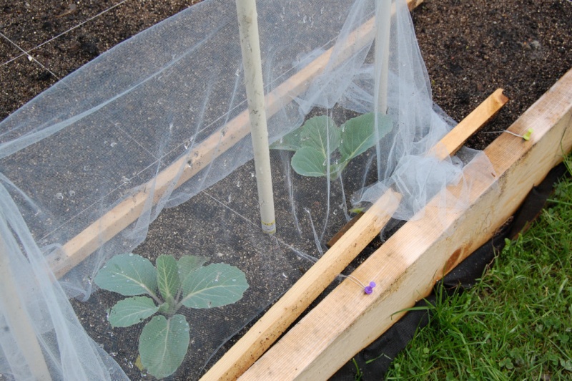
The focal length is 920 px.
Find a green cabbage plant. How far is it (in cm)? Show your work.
Position in the image: (332, 142)
Endpoints: (270, 147), (392, 125)
Apparent span = √((392 − 270)² + (147 − 125)²) = 124 px
Physical span ≈ 18.0 cm
Depth = focal length × physical span ÷ apparent span = 920 × 18.0 ÷ 124 = 133.5 cm
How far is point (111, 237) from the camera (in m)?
1.24
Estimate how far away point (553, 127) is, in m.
1.37
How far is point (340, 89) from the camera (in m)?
1.38
